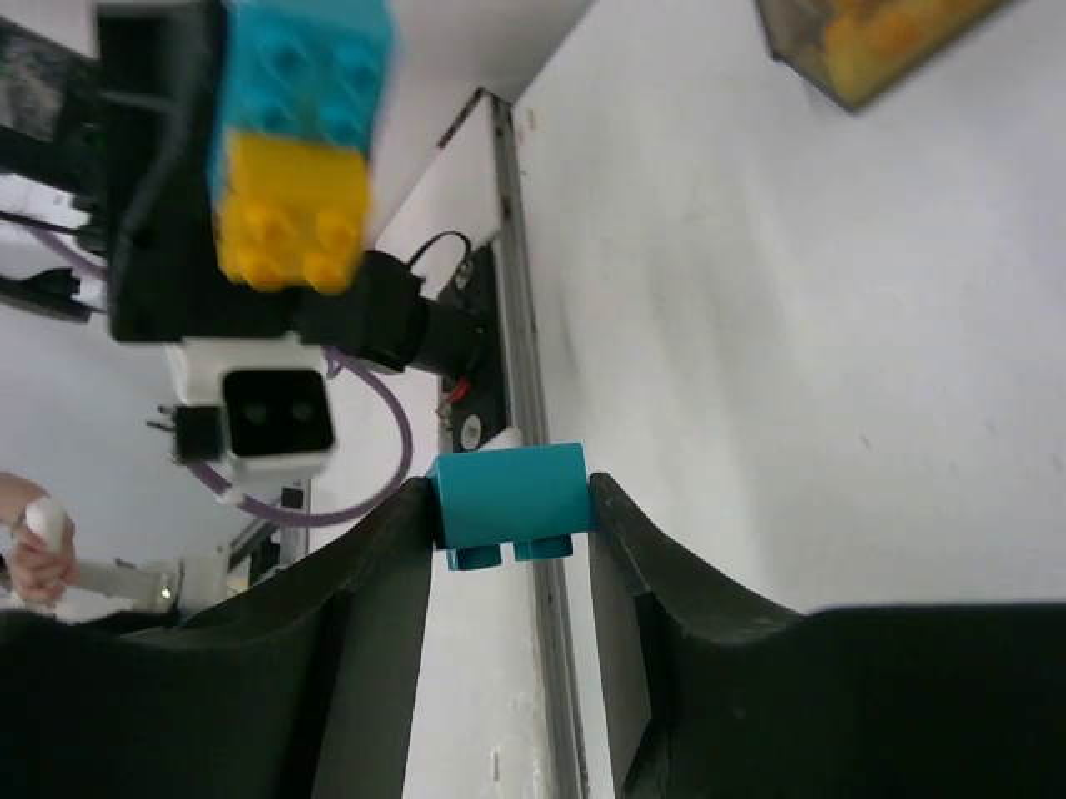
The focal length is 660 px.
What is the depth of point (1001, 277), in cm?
25.8
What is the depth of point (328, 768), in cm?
7.2
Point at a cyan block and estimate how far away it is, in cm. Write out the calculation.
Position in the image: (523, 498)
Endpoints: (442, 514), (587, 494)
Size in pixels = sqrt((587 - 442)^2 + (514 - 494)^2) = 146 px
Actual size: about 3.0 cm
Distance from the camera = focal length * actual size / size in pixels = 660 * 3.0 / 146 = 13.6 cm
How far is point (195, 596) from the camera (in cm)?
101.3
